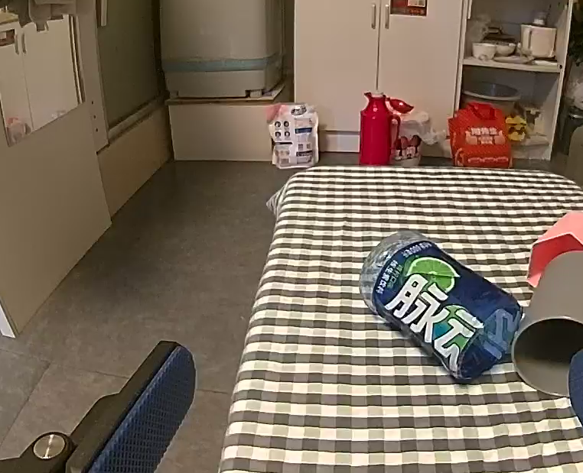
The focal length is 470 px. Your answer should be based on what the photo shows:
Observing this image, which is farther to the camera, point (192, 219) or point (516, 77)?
point (516, 77)

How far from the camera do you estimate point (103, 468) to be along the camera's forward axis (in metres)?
0.073

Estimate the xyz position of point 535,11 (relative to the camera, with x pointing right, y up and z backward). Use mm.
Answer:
(1067, 1028, -1736)

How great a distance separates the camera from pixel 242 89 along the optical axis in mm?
1894

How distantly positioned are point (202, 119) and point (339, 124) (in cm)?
59.8

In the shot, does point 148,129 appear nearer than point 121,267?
No

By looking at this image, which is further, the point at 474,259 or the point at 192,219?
the point at 192,219

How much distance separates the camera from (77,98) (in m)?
1.335

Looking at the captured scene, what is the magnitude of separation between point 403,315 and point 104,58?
158.1cm

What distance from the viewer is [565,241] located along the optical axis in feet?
1.117

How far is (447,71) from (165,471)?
175.0 cm

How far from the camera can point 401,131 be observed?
1.703 m

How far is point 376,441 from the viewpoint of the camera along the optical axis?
271 mm

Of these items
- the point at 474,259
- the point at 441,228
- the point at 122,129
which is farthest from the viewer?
the point at 122,129

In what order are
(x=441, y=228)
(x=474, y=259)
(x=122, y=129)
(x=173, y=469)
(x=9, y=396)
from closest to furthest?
(x=474, y=259) → (x=441, y=228) → (x=173, y=469) → (x=9, y=396) → (x=122, y=129)

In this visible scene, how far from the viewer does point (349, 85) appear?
190.1cm

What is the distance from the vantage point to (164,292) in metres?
1.256

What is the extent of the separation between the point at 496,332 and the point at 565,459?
0.320ft

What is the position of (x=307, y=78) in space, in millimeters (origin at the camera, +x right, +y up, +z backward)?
(56, 668, -1921)

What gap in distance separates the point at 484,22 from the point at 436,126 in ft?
1.781

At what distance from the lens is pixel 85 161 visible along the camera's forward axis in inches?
55.71

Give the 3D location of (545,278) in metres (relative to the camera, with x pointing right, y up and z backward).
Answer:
(0.185, -0.033, -0.310)

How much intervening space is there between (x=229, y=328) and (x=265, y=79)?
3.767 feet
